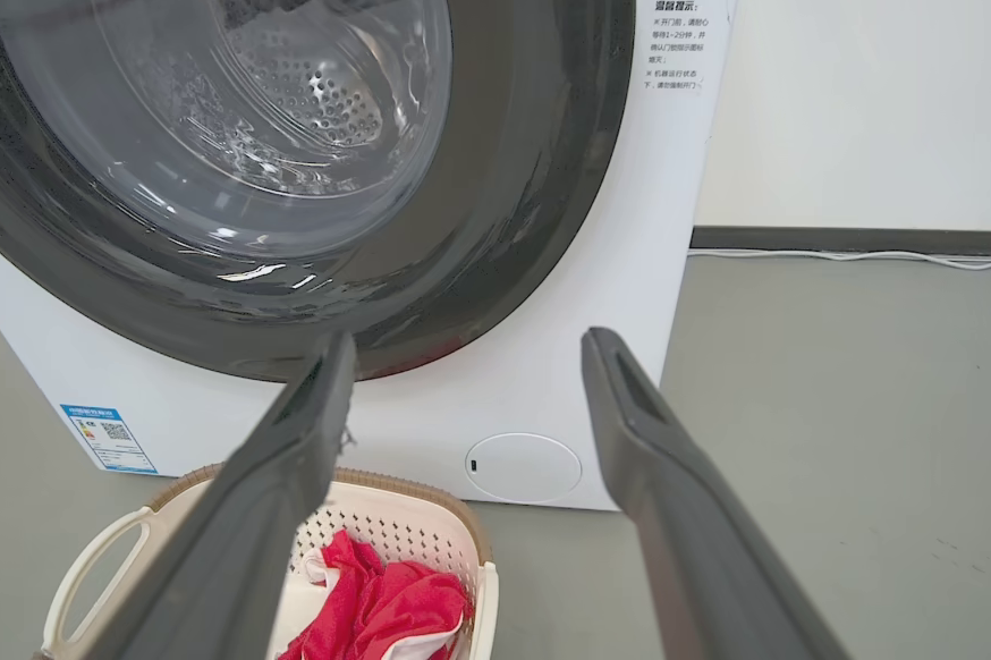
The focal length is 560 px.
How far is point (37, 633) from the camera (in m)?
0.531
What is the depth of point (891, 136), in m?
0.820
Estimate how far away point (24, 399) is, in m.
0.830
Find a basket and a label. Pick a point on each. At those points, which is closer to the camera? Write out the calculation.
Basket: at (396, 514), depth ≈ 48.3 cm
Label: at (672, 26), depth ≈ 30.9 cm
Depths: 30.9 < 48.3
Closer to the camera: label
